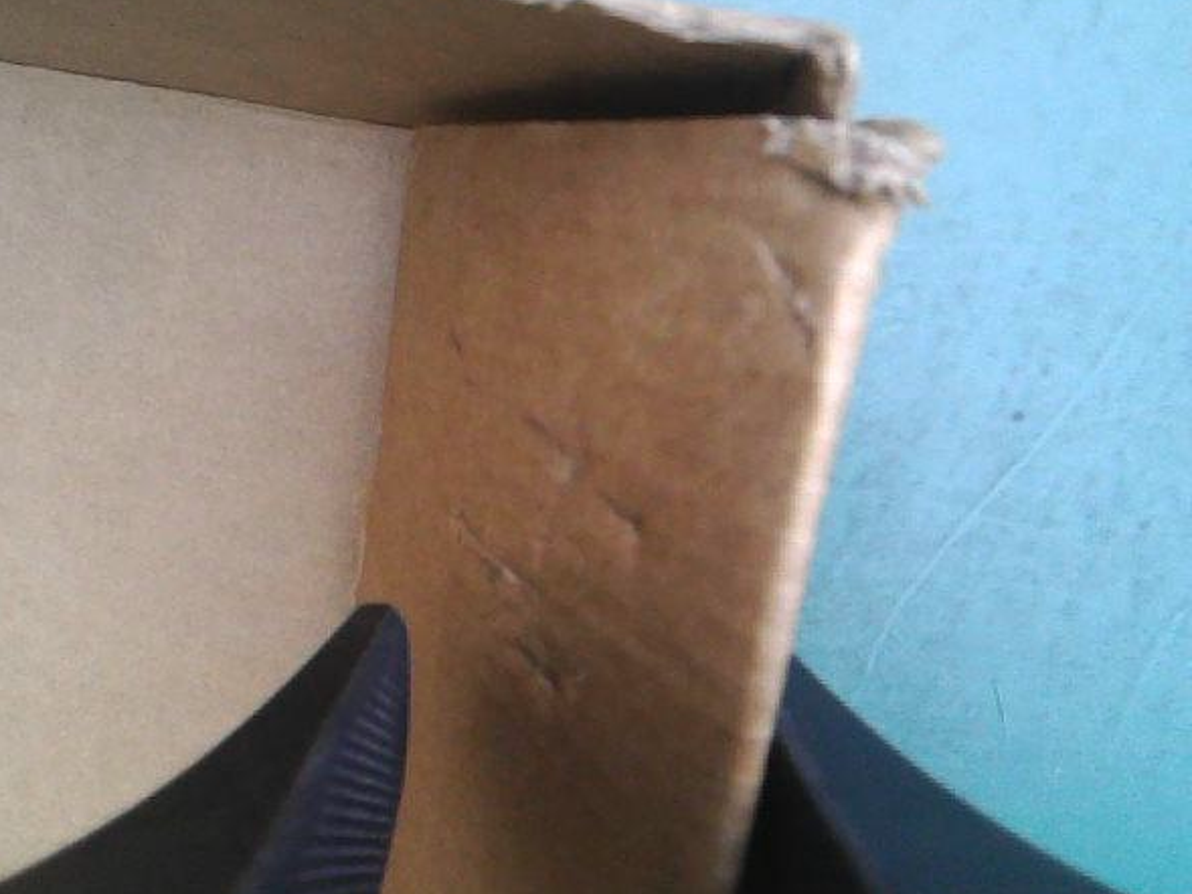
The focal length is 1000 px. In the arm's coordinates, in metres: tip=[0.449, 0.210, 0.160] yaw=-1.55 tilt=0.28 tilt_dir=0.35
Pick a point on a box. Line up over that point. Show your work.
Box: pixel (367, 300)
Where the gripper would land: (552, 679)
Gap right in the picture ≈ -0.039 m
Gap up in the picture ≈ 0.047 m
Picture right, in the arm's axes = (cos(yaw), sin(yaw)) = (cos(-1.55), sin(-1.55)) = (0.021, -1.000)
Picture up, in the arm's axes = (-sin(yaw), cos(yaw)) = (1.000, 0.021)
Move = gap right × picture right + gap up × picture up = -0.039 × (0.021, -1.000) + 0.047 × (1.000, 0.021) = (0.046, 0.040) m
Target = tip + move = (0.449, 0.210) + (0.046, 0.040) = (0.495, 0.250) m
Length of the move = √(0.046² + 0.040²) = 0.061 m
Lined up before the move (within 0.02 m)? 0.061 ≥ 0.02, so no
